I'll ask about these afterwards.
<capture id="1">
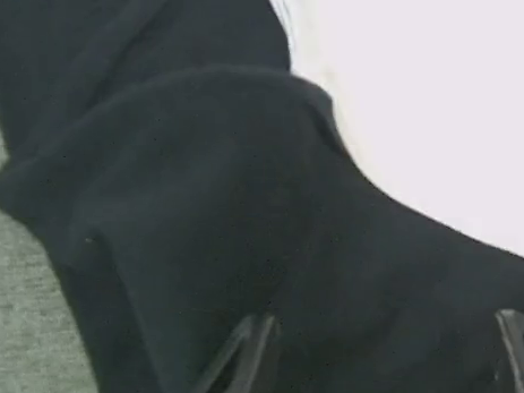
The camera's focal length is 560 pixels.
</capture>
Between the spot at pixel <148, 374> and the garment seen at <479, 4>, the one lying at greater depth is the garment seen at <479, 4>.
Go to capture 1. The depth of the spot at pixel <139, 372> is 0.13 m.
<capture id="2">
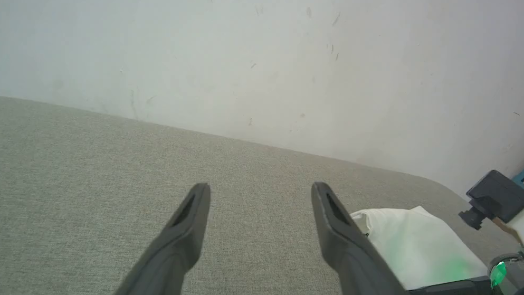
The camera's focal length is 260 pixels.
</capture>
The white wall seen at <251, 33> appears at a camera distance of 0.55 m.
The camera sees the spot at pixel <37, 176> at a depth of 0.26 m.
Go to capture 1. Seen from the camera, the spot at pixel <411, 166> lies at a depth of 0.16 m.
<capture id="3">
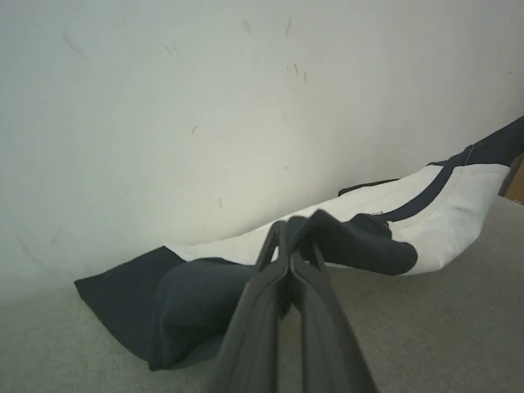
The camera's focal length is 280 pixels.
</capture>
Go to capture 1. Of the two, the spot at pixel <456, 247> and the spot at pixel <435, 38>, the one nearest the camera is the spot at pixel <456, 247>.
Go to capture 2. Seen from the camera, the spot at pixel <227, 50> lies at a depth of 0.56 m.
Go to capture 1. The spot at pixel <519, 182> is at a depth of 0.17 m.
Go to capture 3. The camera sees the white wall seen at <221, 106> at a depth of 0.41 m.
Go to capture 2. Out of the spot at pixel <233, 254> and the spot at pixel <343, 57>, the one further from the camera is the spot at pixel <343, 57>.
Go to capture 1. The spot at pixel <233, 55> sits 0.16 m from the camera.
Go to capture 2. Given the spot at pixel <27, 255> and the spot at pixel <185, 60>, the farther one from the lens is the spot at pixel <185, 60>.
